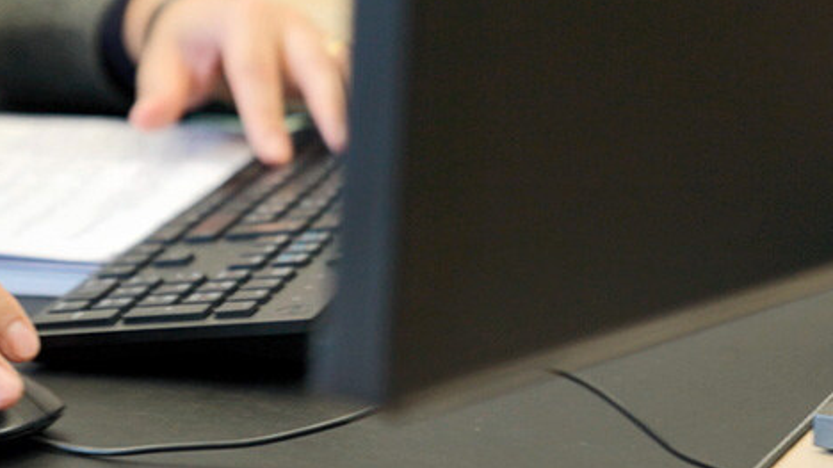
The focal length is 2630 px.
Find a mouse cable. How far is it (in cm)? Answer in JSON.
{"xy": [209, 442], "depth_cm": 99.4}
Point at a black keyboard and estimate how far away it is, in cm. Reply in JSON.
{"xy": [214, 266], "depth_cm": 113.1}
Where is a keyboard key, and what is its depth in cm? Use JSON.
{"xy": [168, 312], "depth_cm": 106.9}
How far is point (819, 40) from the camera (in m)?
0.890
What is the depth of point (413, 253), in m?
0.758
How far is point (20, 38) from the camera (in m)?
1.606
